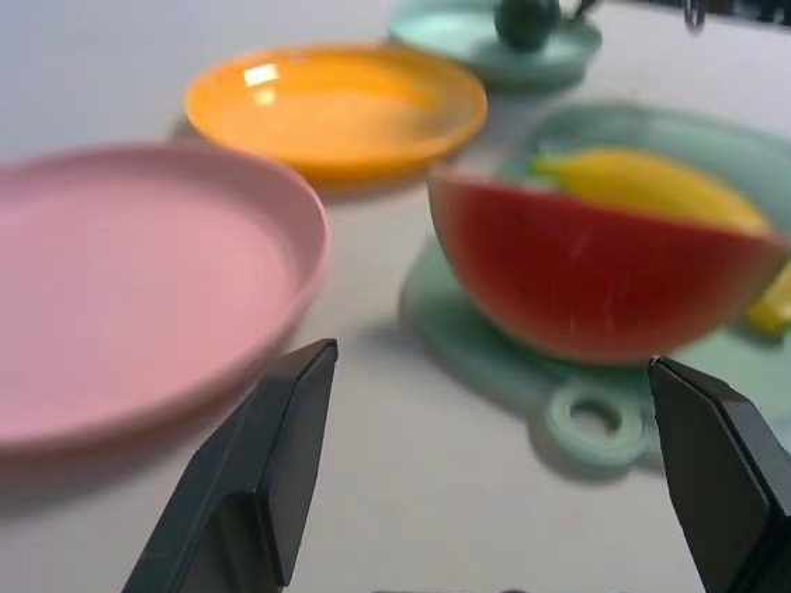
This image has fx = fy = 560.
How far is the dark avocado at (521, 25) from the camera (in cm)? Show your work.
Physical size ~ 5.6 cm
Edge pixels: (495, 25), (555, 25)
Size in the image = 555 - 495 = 60 px
Distance from the camera = focal length * physical size / size in the image = 560 * 5.6 / 60 = 52.3 cm
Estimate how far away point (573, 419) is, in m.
0.216
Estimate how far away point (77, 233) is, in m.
0.272
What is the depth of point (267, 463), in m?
0.083
